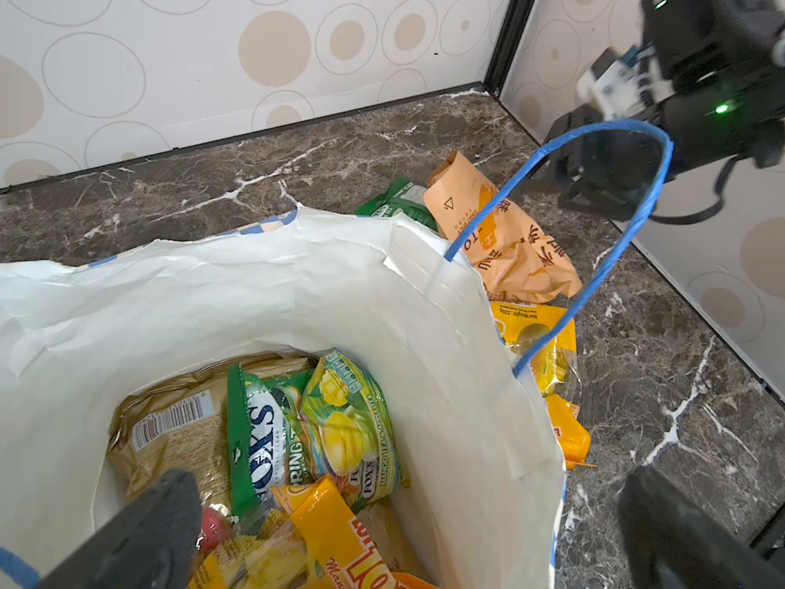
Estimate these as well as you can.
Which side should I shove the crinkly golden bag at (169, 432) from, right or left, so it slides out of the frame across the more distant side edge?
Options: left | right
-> left
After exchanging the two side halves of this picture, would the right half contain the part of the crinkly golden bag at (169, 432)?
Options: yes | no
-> yes
